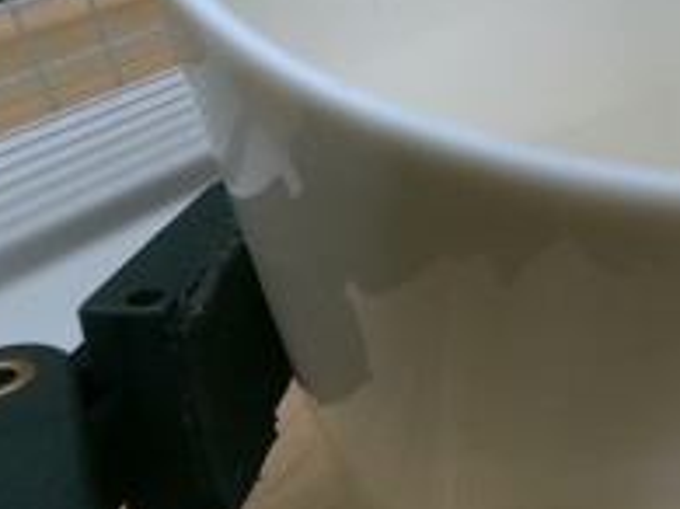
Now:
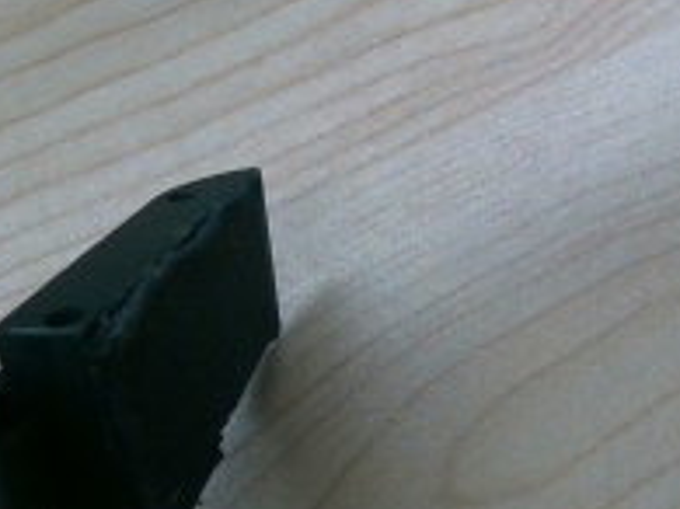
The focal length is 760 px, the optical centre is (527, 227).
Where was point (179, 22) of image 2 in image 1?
out of view
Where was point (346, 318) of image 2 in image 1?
out of view
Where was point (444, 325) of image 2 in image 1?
out of view
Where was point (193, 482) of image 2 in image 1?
on the gripper
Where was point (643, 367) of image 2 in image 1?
out of view
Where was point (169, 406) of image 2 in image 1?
on the gripper
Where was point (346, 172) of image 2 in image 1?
out of view
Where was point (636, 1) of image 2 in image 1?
out of view
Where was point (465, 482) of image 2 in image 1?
out of view
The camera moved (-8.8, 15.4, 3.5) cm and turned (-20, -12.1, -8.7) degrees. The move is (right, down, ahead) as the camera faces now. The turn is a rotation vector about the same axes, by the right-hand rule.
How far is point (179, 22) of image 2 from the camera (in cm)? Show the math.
Same point in image 1: out of view, so can't triangulate
Depth by eye ≈ 13.5 cm
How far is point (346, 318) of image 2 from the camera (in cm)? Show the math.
Same point in image 1: out of view, so can't triangulate
Depth by eye ≈ 11.2 cm
